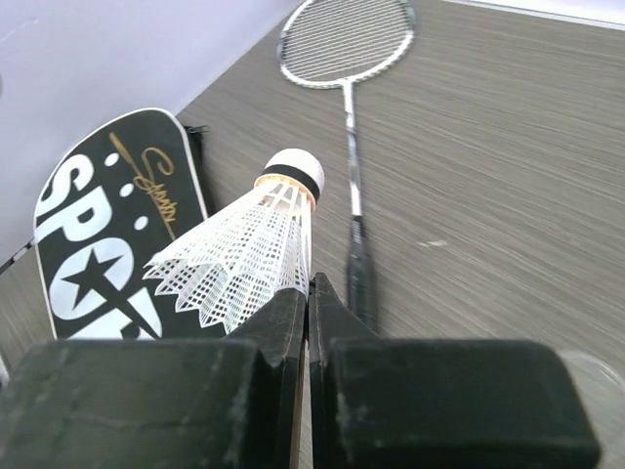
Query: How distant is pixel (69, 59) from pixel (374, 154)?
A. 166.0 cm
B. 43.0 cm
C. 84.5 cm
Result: B.
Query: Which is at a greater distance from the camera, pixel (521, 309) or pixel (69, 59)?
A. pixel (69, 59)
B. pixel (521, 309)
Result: A.
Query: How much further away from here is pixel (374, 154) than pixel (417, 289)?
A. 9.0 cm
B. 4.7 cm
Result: A.
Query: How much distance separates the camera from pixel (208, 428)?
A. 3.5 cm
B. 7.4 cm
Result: A.
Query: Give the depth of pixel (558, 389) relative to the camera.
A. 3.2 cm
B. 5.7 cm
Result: A.
